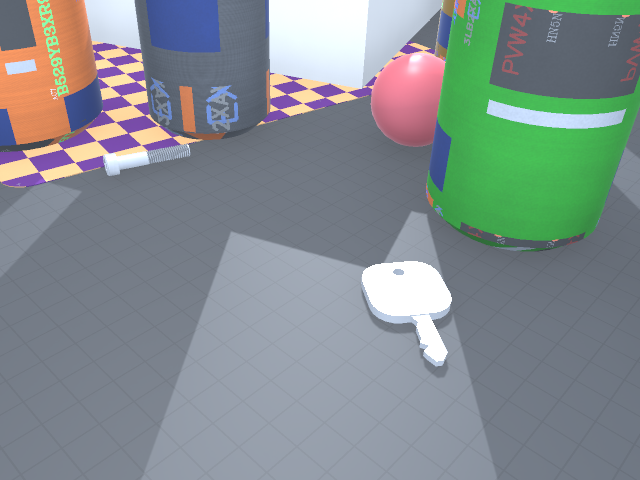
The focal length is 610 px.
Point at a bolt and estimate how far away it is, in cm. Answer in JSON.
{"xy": [143, 158], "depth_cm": 26.2}
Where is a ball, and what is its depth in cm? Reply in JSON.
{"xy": [408, 98], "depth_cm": 26.5}
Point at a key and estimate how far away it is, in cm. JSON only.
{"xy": [410, 300], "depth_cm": 19.5}
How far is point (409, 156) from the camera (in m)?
0.285
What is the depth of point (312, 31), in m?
0.346
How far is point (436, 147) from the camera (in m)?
0.228
